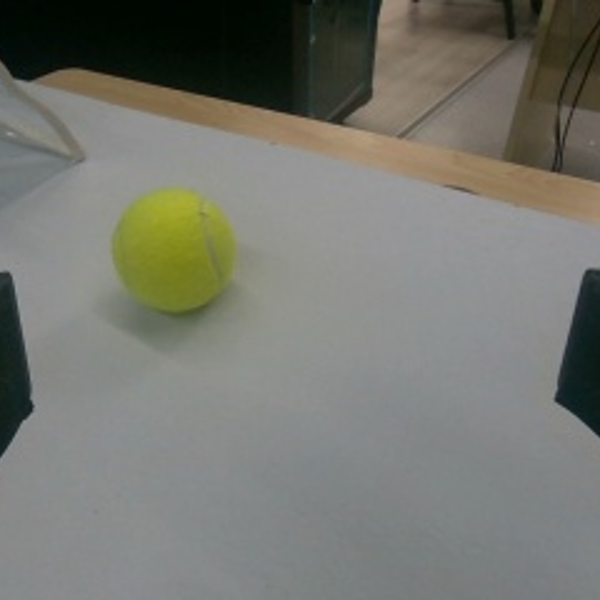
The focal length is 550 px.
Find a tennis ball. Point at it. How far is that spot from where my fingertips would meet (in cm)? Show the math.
Where the fingertips would meet: at (297, 331), depth ≈ 11.2 cm
Tennis ball: at (171, 241), depth ≈ 26.8 cm
Ahead = object depth − fingertip depth = 26.8 − 11.2 = 15.6 cm
Right of the fingertips ≈ -5.0 cm
Down from the fingertips ≈ -3.5 cm
Total distance = √(ahead² + right² + down²) = √(15.6² + (-5.0)² + (-3.5)²) = 16.8 cm
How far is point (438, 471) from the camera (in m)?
0.227
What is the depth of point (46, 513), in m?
0.222
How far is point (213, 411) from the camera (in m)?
0.257
